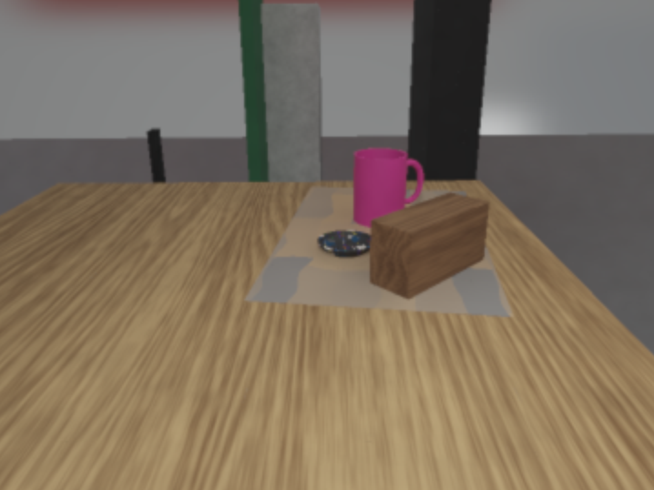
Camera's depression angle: 23 deg
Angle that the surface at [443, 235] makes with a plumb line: 0 deg
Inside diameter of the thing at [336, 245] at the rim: 2.9 inches
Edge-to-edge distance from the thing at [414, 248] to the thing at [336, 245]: 2.1 inches
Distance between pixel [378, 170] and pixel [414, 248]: 9.3 inches
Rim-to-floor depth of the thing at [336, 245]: 0.5 inches
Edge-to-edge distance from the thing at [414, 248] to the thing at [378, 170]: 4.2 inches
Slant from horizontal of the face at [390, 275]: 90 deg
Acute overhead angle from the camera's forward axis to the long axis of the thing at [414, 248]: 47 deg
